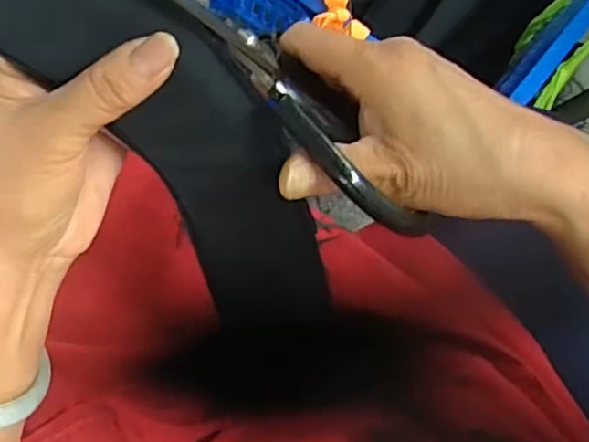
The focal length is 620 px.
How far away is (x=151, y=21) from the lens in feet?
0.713

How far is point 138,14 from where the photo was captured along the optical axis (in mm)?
215

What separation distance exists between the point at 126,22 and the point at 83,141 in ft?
0.159

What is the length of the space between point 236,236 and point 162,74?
0.109 m

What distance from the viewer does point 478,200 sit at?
10.69 inches

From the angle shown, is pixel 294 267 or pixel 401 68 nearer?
pixel 401 68

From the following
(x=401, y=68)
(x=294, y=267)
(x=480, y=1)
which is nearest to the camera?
(x=401, y=68)

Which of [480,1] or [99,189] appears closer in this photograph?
[99,189]

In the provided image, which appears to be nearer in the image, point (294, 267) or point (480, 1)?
point (294, 267)

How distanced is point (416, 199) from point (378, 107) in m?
0.042

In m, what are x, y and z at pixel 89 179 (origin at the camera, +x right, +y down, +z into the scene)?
(-0.093, -0.019, 0.270)

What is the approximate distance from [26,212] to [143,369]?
19.9 centimetres

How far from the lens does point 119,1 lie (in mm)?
211

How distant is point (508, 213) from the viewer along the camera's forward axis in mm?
276

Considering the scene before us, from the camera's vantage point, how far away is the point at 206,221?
305 millimetres

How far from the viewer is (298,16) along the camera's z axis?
731mm

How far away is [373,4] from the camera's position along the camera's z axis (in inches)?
37.92

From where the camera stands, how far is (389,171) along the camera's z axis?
26.8 centimetres

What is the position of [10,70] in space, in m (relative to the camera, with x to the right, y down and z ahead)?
(-0.117, -0.061, 0.235)

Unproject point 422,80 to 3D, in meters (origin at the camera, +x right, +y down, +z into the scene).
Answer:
(0.052, -0.059, 0.264)

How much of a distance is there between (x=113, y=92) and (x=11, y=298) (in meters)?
0.105

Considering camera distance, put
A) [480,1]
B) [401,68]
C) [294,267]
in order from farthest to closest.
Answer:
[480,1] → [294,267] → [401,68]

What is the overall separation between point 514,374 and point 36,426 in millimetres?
320
